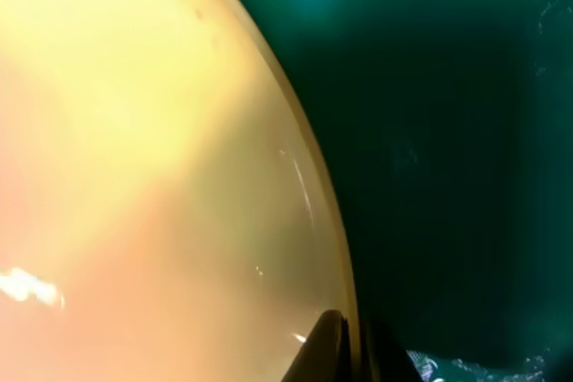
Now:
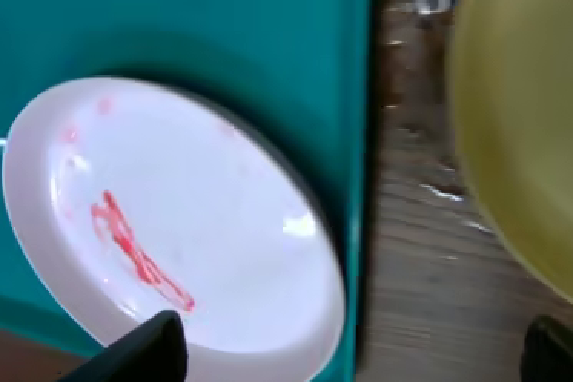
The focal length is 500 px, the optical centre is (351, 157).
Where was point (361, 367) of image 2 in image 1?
out of view
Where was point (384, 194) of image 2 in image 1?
out of view
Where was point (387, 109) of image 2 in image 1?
out of view
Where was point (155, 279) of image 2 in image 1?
out of view
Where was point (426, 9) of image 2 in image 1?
out of view
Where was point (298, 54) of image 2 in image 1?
out of view
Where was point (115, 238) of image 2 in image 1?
out of view
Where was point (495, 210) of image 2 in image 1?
out of view
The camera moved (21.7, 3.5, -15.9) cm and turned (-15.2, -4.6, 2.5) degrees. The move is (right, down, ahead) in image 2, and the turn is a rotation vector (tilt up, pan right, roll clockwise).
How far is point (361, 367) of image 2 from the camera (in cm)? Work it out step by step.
In image 1: out of view, so can't triangulate
Estimated depth ≈ 26.9 cm
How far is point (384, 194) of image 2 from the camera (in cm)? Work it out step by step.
In image 1: out of view, so can't triangulate
Estimated depth ≈ 21.5 cm
